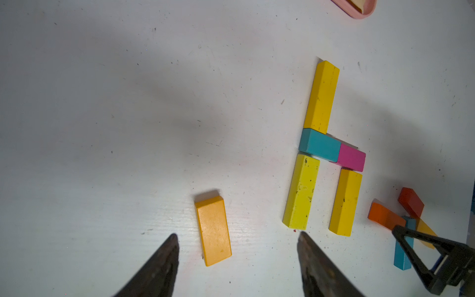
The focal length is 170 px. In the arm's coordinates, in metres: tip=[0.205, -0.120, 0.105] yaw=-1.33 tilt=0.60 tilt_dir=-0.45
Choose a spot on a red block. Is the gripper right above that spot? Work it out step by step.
Red block: at (409, 200)
Spot straight below the gripper: (202, 194)
Offset right in the picture ≈ 0.377 m
Offset up in the picture ≈ -0.049 m
Picture right, in the arm's axes = (cos(yaw), sin(yaw)) = (cos(-1.33), sin(-1.33)) = (0.238, -0.971)
Picture up, in the arm's axes = (-sin(yaw), cos(yaw)) = (0.971, 0.238)
Move = offset right × picture right + offset up × picture up = 0.377 × (0.238, -0.971) + (-0.049) × (0.971, 0.238) = (0.042, -0.378) m
Goal = tip + move = (0.205, -0.120) + (0.042, -0.378) = (0.247, -0.498) m
Distance to move = √(0.042² + (-0.378)²) = 0.380 m
Lined up (within 0.02 m)? 0.380 ≥ 0.02, so no
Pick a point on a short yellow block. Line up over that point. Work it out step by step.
Short yellow block: at (342, 219)
Spot straight below the gripper: (202, 194)
Offset right in the picture ≈ 0.197 m
Offset up in the picture ≈ -0.052 m
Picture right, in the arm's axes = (cos(yaw), sin(yaw)) = (cos(-1.33), sin(-1.33)) = (0.238, -0.971)
Picture up, in the arm's axes = (-sin(yaw), cos(yaw)) = (0.971, 0.238)
Move = offset right × picture right + offset up × picture up = 0.197 × (0.238, -0.971) + (-0.052) × (0.971, 0.238) = (-0.004, -0.204) m
Goal = tip + move = (0.205, -0.120) + (-0.004, -0.204) = (0.201, -0.324) m
Distance to move = √((-0.004)² + (-0.204)²) = 0.204 m
Lined up already (within 0.02 m)? 0.204 ≥ 0.02, so no
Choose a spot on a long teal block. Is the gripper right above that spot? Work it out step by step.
Long teal block: at (319, 144)
Spot straight below the gripper: (202, 194)
Offset right in the picture ≈ 0.149 m
Offset up in the picture ≈ 0.050 m
Picture right, in the arm's axes = (cos(yaw), sin(yaw)) = (cos(-1.33), sin(-1.33)) = (0.238, -0.971)
Picture up, in the arm's axes = (-sin(yaw), cos(yaw)) = (0.971, 0.238)
Move = offset right × picture right + offset up × picture up = 0.149 × (0.238, -0.971) + 0.050 × (0.971, 0.238) = (0.084, -0.133) m
Goal = tip + move = (0.205, -0.120) + (0.084, -0.133) = (0.289, -0.253) m
Distance to move = √(0.084² + (-0.133)²) = 0.157 m
Lined up (within 0.02 m)? 0.157 ≥ 0.02, so no
